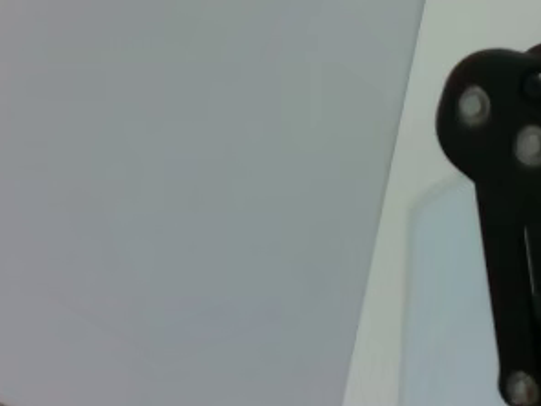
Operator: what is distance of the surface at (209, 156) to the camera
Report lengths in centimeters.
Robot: about 46.4 centimeters
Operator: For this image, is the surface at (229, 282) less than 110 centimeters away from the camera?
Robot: yes
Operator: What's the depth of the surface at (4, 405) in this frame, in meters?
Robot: about 0.373 meters
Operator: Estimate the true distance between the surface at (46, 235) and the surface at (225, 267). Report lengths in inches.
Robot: about 3.2 inches
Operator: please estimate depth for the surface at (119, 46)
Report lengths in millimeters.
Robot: about 451 millimeters
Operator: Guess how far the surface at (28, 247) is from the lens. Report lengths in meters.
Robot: about 0.396 meters
